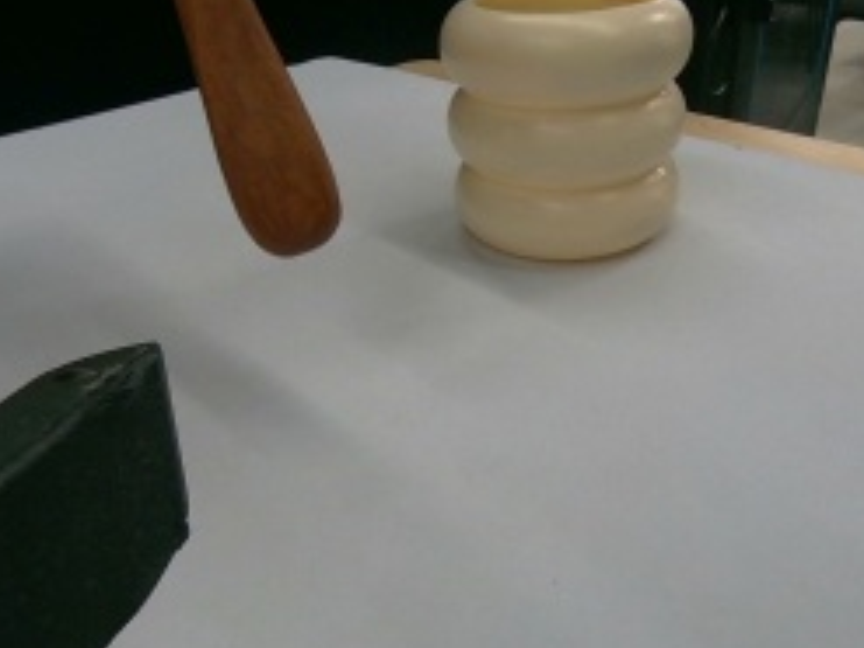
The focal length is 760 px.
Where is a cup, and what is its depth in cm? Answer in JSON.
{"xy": [561, 47], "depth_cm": 27.7}
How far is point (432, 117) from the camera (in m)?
0.508
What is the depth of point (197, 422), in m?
0.251
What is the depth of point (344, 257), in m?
0.345
